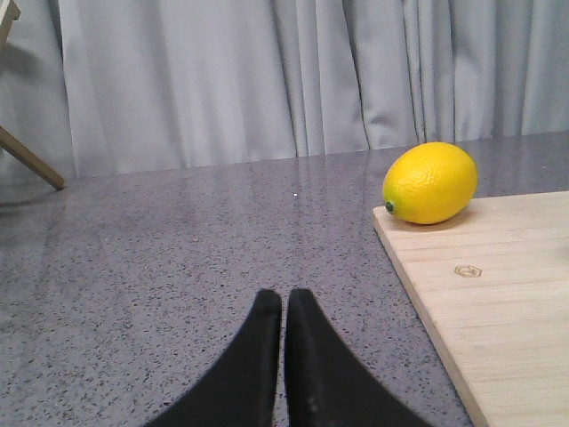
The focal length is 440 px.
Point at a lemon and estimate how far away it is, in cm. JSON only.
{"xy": [431, 182], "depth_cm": 35.0}
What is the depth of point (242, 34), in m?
0.673
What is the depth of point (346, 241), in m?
0.410
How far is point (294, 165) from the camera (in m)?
0.692
